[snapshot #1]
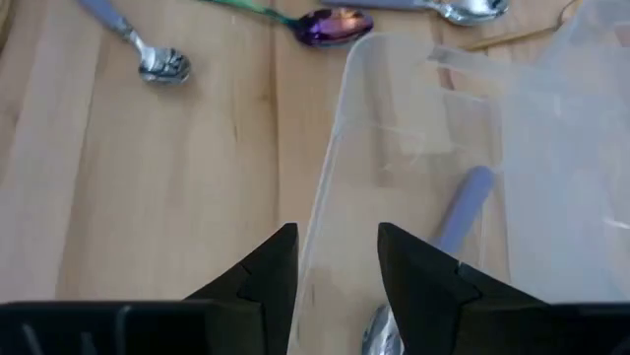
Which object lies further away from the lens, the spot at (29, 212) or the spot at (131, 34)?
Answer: The spot at (131, 34).
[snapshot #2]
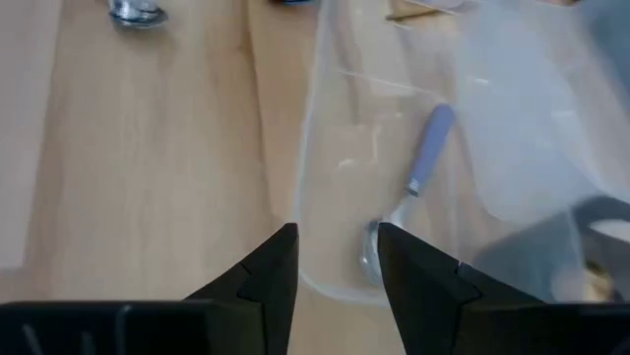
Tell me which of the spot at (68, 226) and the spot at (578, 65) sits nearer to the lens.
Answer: The spot at (68, 226).
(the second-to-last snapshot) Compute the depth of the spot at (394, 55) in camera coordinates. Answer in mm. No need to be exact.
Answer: 272 mm.
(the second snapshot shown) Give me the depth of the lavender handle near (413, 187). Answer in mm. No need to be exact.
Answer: 238 mm.
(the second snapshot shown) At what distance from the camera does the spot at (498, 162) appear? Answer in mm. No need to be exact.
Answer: 266 mm.
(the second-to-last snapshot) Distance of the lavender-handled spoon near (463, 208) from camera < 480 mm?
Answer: Yes.
